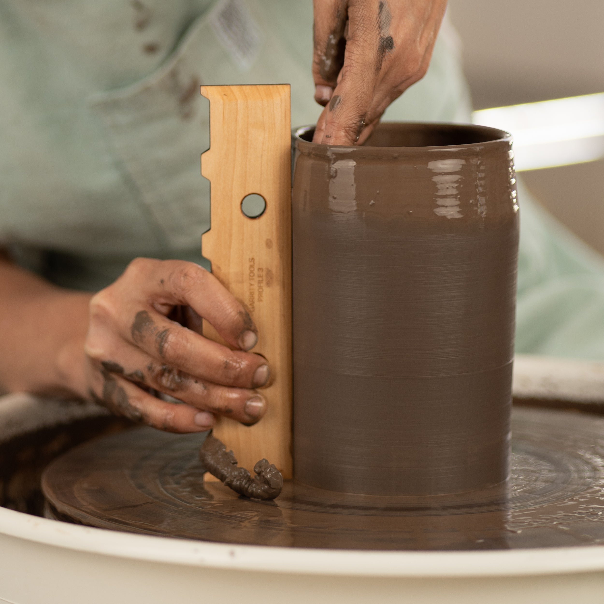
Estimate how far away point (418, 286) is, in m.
1.130
